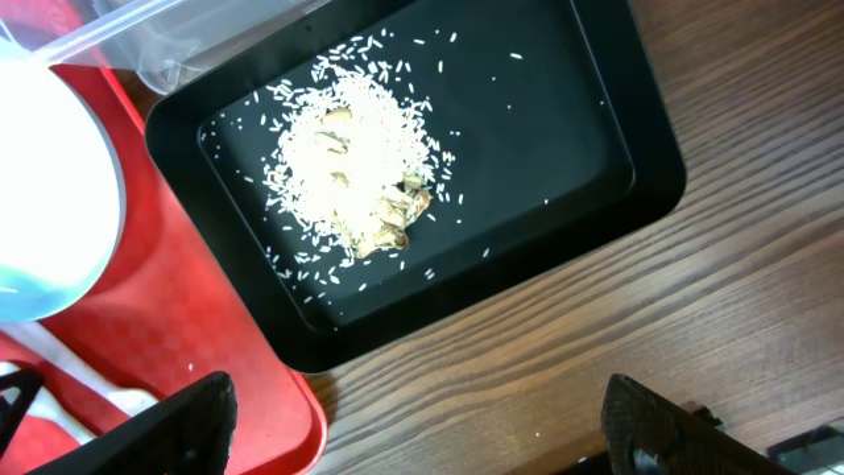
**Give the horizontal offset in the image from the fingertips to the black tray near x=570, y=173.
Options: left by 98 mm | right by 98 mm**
right by 98 mm

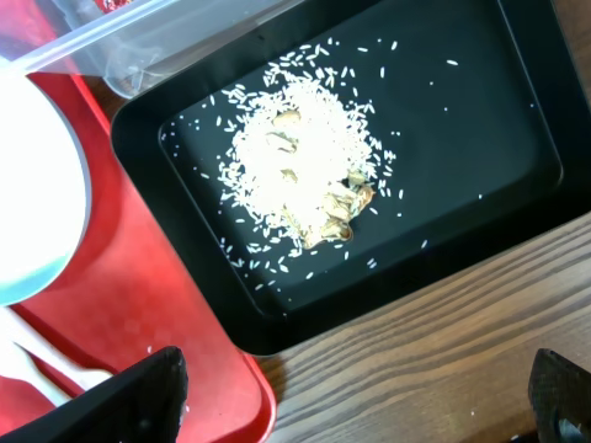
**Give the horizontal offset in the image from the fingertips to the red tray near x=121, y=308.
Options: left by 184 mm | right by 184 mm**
left by 184 mm

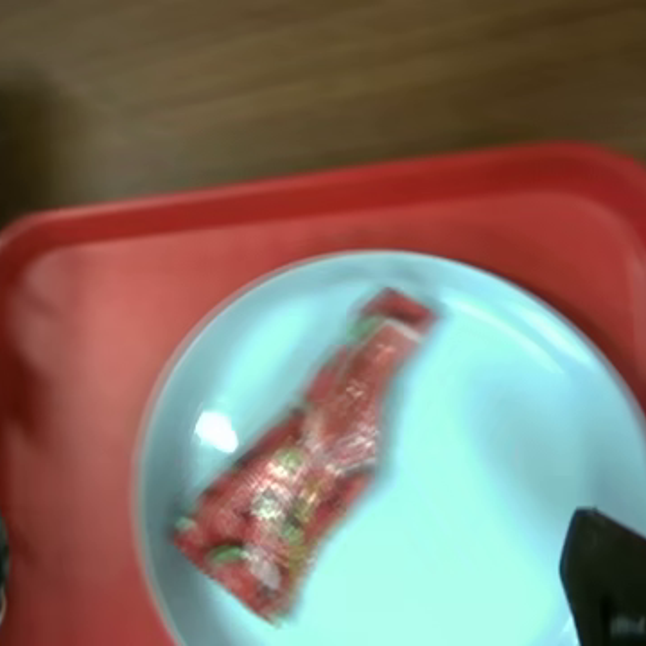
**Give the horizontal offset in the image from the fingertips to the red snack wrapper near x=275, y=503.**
left by 4 mm

